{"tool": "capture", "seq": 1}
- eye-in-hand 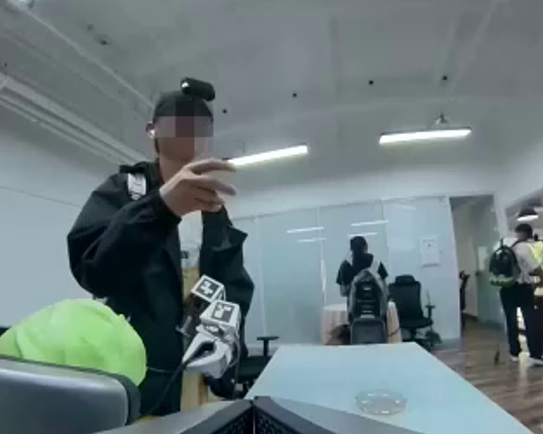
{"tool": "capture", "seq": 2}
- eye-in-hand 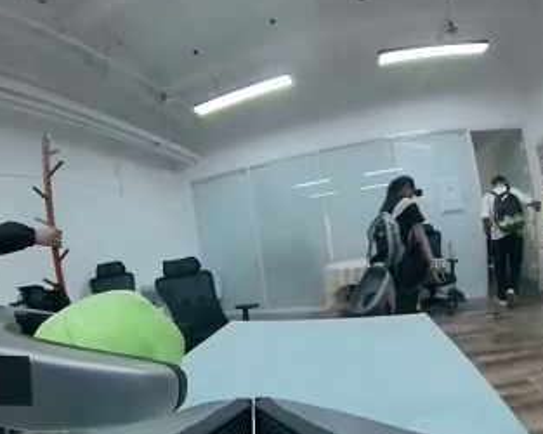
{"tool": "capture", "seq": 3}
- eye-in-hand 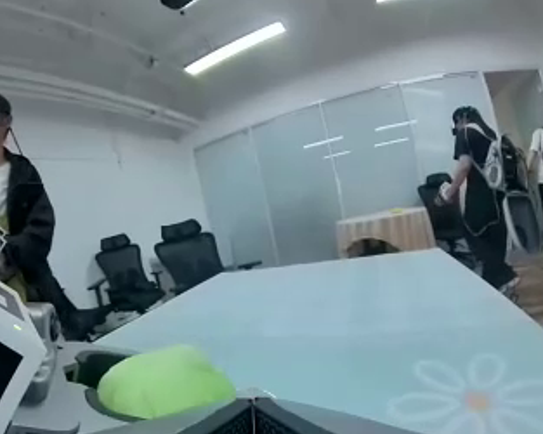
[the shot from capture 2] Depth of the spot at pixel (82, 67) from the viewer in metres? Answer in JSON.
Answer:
{"result_m": 2.29}
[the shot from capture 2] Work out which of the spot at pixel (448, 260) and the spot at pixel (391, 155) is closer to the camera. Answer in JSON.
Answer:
{"result": "spot at pixel (448, 260)"}
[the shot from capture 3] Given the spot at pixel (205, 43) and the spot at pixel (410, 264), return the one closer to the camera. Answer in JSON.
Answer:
{"result": "spot at pixel (410, 264)"}
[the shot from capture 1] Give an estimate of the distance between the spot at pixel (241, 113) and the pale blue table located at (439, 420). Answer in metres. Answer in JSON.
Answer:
{"result_m": 4.07}
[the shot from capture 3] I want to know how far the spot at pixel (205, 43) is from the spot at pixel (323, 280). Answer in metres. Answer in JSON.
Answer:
{"result_m": 3.82}
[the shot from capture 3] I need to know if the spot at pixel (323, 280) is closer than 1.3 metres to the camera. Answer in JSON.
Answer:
{"result": true}
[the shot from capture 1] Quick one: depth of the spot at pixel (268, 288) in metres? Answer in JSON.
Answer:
{"result_m": 4.17}
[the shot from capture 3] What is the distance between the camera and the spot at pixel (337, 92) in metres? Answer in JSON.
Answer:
{"result_m": 3.38}
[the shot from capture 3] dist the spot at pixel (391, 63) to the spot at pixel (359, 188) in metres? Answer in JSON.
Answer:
{"result_m": 1.70}
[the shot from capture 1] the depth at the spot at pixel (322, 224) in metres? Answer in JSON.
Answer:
{"result_m": 4.25}
